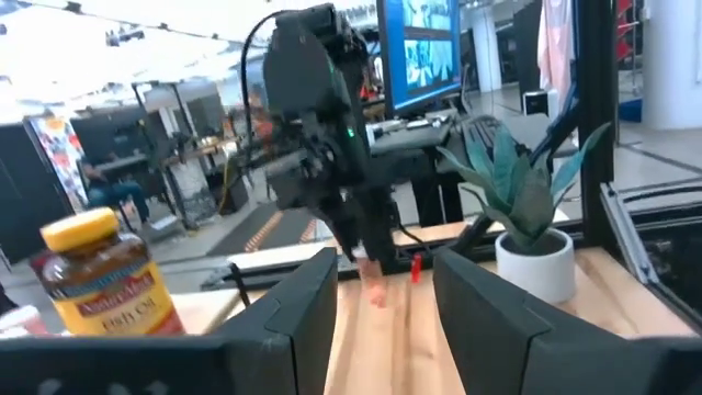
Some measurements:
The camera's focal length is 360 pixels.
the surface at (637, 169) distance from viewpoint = 2.7 metres
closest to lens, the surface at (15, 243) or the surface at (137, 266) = The surface at (137, 266)
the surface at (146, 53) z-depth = 4.4 metres
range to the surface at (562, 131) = 0.5 metres
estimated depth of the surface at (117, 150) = 3.9 metres
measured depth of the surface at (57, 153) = 4.4 metres
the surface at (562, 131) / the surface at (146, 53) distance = 5.2 metres
